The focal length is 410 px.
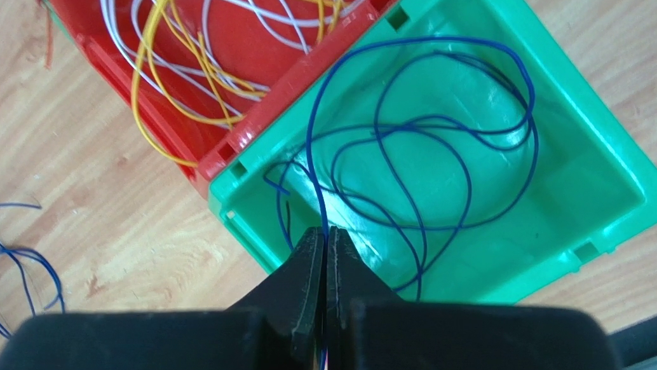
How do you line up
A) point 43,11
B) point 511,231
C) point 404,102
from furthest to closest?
point 43,11 > point 404,102 > point 511,231

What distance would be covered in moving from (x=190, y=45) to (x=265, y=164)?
0.357 feet

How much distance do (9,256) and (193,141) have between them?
0.781 feet

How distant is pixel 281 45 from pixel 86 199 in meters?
0.19

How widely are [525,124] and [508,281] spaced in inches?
3.66

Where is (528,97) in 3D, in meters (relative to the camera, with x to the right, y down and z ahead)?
(0.102, -0.045, 0.210)

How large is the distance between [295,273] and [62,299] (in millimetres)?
324

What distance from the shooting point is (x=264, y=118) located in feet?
0.56

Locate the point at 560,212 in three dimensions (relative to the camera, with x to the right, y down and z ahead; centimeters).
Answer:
(10.2, 1.2, 18.1)

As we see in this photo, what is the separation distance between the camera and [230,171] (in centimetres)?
17.9

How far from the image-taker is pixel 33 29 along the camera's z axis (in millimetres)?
280

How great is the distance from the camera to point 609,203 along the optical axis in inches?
6.15

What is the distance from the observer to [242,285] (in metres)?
0.29

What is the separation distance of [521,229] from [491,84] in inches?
3.04

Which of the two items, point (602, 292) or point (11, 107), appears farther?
point (11, 107)

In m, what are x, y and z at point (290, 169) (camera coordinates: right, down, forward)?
(-0.023, -0.010, 0.254)

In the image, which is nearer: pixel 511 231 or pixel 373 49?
pixel 373 49

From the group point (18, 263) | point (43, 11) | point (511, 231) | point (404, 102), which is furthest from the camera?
point (18, 263)

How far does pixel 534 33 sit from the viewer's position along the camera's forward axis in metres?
0.14

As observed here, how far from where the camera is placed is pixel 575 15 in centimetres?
20.4

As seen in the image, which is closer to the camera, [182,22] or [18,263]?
[182,22]

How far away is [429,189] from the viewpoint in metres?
0.24

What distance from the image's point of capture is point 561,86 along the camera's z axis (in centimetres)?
14.1
